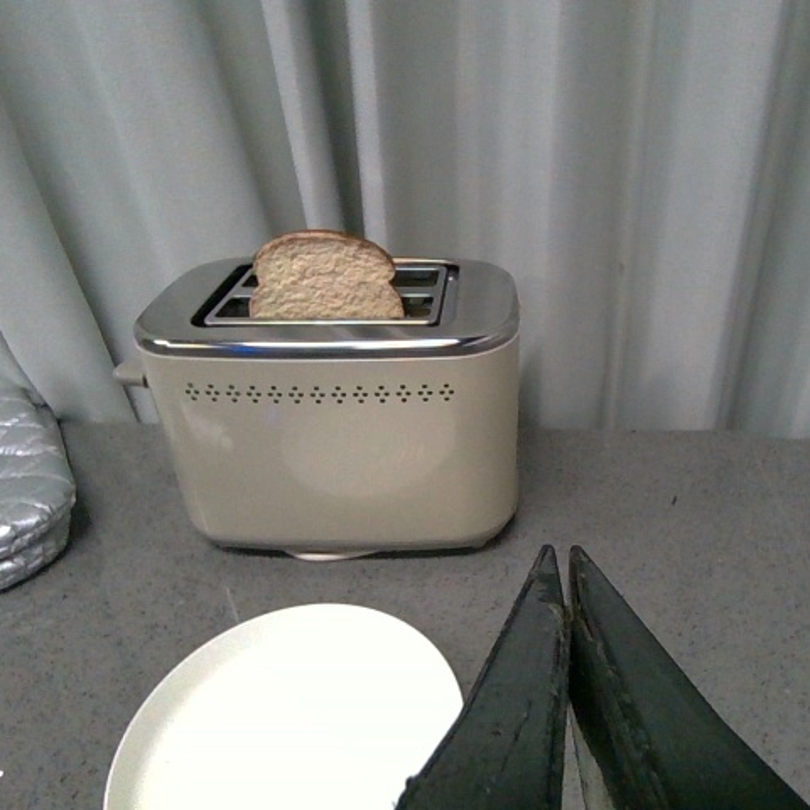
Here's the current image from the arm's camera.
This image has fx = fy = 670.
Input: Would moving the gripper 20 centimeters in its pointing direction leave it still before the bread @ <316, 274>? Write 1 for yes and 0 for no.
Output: 1
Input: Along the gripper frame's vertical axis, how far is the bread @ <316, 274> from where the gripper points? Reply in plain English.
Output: Go 7.2 centimeters down.
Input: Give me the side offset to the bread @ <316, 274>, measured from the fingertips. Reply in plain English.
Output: Maybe 12.2 centimeters to the left.
